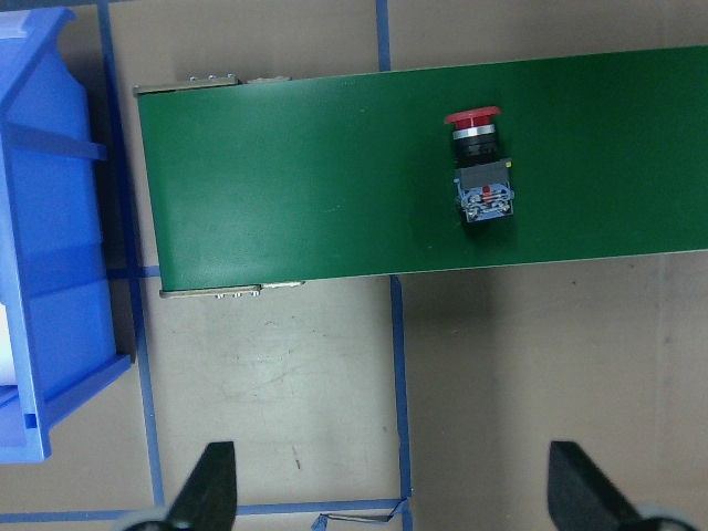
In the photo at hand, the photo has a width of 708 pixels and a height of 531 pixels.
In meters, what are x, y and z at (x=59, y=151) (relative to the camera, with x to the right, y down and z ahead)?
(-0.221, -0.087, 0.380)

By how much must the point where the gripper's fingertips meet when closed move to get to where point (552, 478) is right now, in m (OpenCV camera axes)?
(0.042, 0.001, -0.018)

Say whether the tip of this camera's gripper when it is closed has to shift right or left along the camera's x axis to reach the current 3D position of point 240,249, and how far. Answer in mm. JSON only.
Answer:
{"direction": "left", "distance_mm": 102}

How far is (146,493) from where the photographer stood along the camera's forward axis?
49.5 centimetres

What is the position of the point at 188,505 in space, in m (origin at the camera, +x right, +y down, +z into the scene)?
(-0.037, 0.052, 0.112)

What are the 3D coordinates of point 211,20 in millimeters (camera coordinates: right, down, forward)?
(-124, -211, 438)

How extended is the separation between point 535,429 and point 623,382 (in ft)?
0.298

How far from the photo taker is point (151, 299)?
471 mm

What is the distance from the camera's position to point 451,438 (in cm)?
48.2

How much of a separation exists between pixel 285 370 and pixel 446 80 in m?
0.286

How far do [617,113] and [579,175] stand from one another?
0.053 metres

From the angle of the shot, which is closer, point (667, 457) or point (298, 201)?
point (298, 201)

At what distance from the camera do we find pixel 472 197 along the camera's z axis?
375mm

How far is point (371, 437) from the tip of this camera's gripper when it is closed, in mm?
340

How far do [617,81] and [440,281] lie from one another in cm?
20.9

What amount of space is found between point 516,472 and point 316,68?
16.25 inches

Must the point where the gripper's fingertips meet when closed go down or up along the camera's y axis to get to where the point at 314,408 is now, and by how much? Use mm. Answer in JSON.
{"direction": "down", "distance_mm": 75}

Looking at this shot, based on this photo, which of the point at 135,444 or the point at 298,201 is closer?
the point at 298,201

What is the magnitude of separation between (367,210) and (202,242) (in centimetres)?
12.9

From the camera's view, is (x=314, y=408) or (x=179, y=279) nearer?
(x=179, y=279)

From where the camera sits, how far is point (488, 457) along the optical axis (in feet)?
1.588

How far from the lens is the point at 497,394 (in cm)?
47.6

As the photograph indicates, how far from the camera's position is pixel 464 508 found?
491 millimetres

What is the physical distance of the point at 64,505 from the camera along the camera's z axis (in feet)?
1.635

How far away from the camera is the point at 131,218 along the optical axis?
1.514 feet
